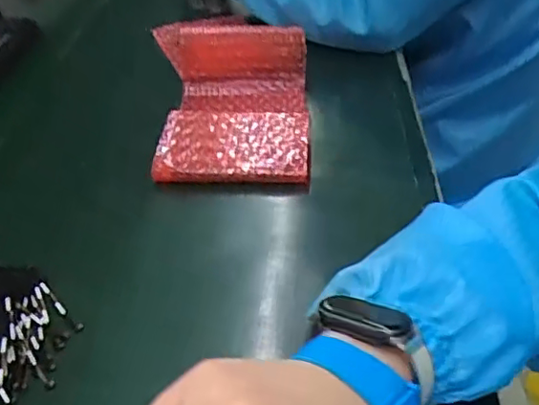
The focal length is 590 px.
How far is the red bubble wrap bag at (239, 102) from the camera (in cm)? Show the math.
Edges: (229, 18), (229, 184)
True size ≈ 14.9 cm
Size in the image = 184 - 18 = 166 px
Distance from the camera = focal length * true size / size in the image = 590 * 14.9 / 166 = 53.0 cm
